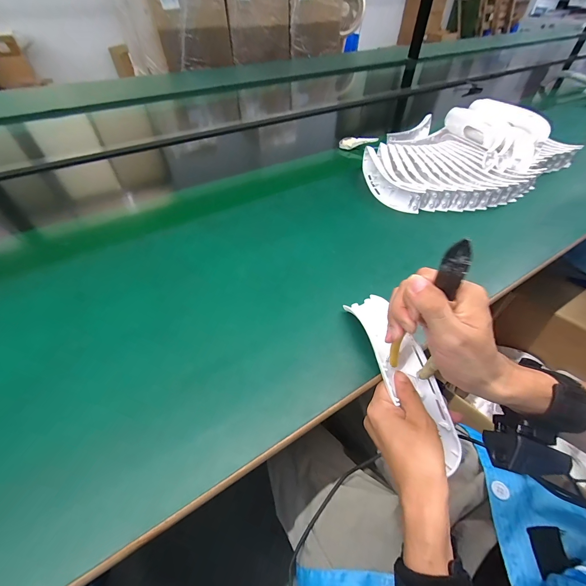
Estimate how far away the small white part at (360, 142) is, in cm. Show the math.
Endpoints: (338, 144), (378, 140)
Actual span ≈ 10.7 cm
Span in pixels = √((378 − 338)² + (144 − 140)²) = 40 px
Focal length ≈ 280 px
Depth = focal length × actual span ÷ span in pixels = 280 × 10.7 ÷ 40 = 74.9 cm
